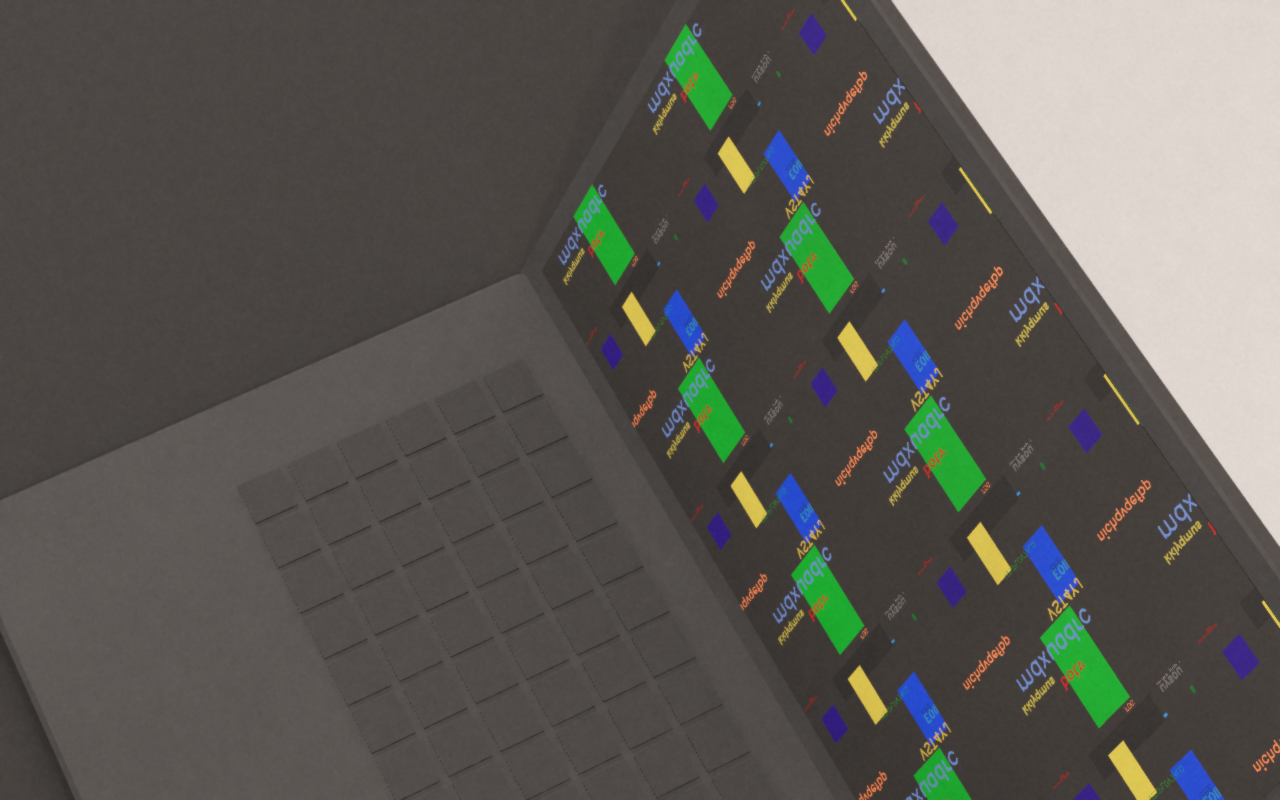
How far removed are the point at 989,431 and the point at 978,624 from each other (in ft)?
0.198

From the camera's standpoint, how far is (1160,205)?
5.673ft

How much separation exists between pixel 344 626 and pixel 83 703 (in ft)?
0.294

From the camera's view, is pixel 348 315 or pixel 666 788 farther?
pixel 348 315

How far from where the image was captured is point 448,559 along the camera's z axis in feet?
2.947

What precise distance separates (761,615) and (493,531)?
0.326ft

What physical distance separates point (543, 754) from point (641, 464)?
0.112m

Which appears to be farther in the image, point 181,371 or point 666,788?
point 181,371

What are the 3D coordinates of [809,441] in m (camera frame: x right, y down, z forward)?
(0.054, 0.013, 0.842)

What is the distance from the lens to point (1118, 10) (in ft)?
5.927

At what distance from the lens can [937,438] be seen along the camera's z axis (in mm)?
794

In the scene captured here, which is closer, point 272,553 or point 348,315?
point 272,553

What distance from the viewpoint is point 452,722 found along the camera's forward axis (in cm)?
87.1

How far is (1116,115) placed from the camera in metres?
1.764

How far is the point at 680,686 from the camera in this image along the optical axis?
2.875 feet

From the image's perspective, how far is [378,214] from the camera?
982mm

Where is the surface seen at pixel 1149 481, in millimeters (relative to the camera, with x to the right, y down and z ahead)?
(141, 23, 729)

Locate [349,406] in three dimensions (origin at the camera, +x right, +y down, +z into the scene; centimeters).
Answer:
(-10.3, 0.2, 92.8)

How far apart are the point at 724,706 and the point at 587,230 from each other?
0.572 ft

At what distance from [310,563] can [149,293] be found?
13.4cm

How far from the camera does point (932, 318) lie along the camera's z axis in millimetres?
789
